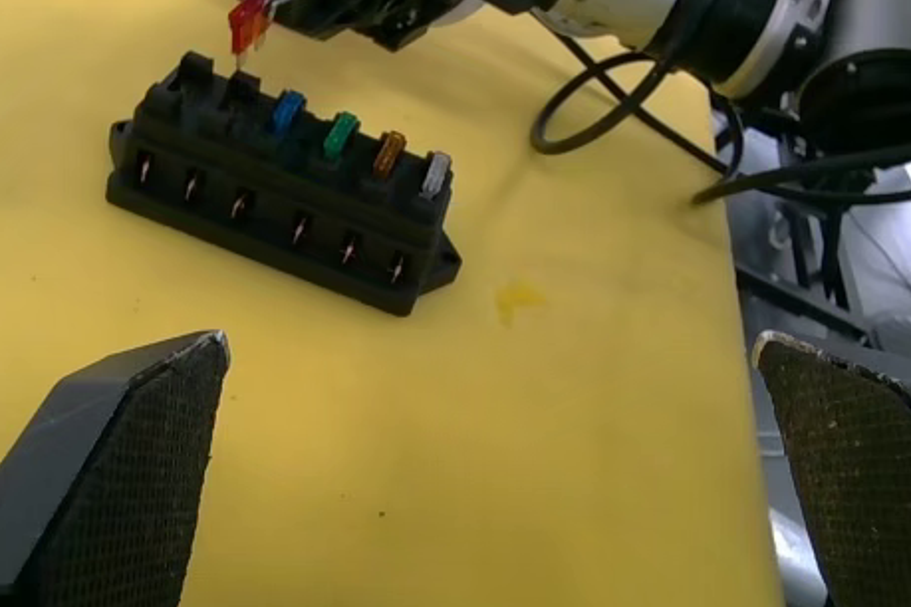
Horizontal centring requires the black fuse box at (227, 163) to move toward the right.
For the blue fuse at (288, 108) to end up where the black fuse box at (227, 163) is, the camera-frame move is 1.6 centimetres to the left, 1.7 centimetres down and 0.8 centimetres back.
